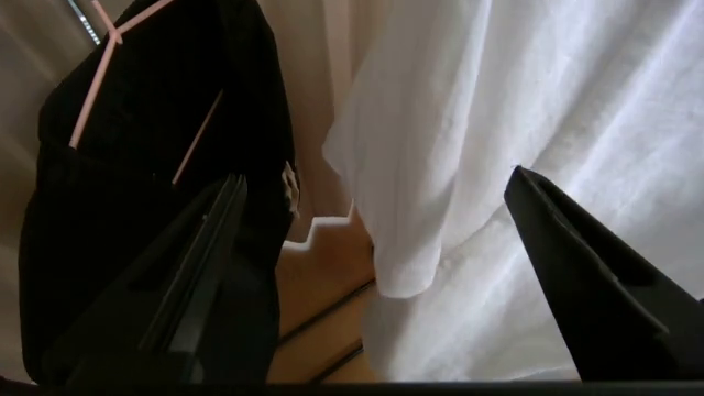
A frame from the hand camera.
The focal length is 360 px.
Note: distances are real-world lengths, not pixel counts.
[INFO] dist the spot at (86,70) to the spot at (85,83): 1 cm.
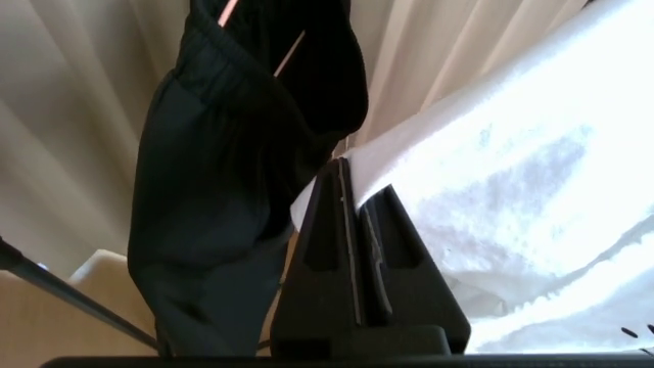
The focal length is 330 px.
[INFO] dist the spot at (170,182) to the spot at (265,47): 18 cm.
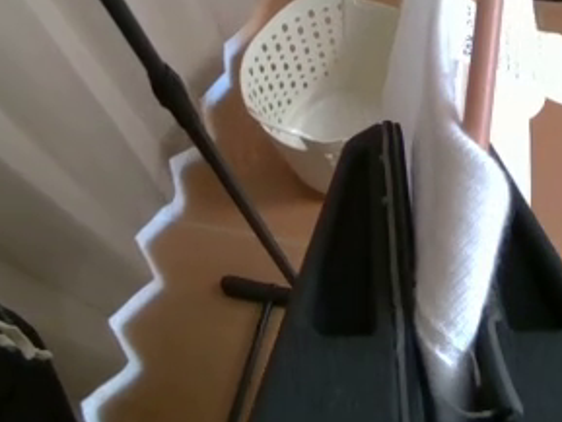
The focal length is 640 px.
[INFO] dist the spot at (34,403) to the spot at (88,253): 78 cm.
